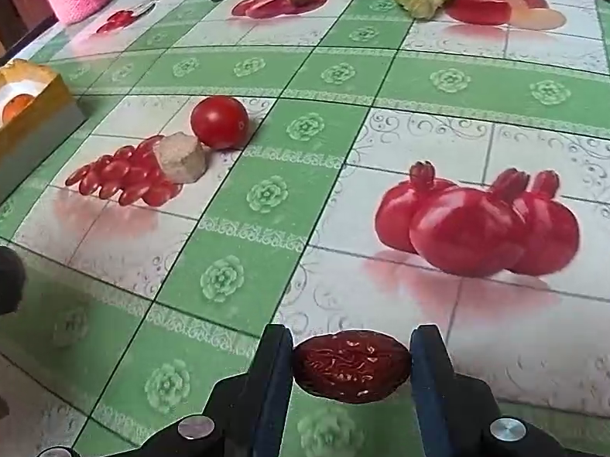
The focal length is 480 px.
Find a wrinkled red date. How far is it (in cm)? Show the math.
Pixel: (351, 366)
Endpoints: (351, 330), (351, 404)
Size in the image = 404 - 330 = 74 px
Actual size: about 1.9 cm
Distance = focal length * actual size / size in the image = 480 * 1.9 / 74 = 12.3 cm
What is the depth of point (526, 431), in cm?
7.5
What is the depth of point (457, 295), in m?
0.176
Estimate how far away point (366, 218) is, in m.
0.209
